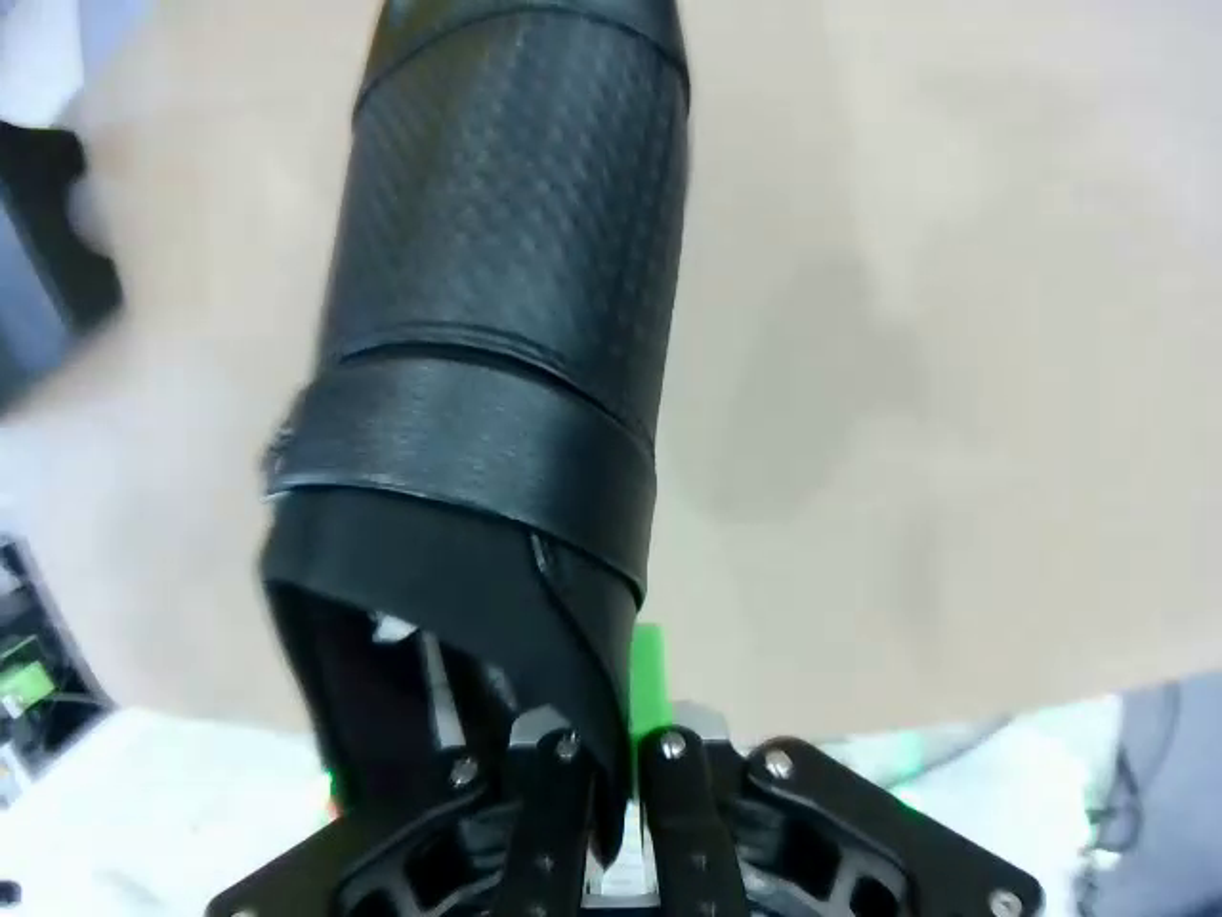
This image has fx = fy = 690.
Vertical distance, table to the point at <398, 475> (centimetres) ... 24.9
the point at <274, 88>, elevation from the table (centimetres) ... 0.0
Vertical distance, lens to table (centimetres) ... 31.8
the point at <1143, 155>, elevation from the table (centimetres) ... 0.0
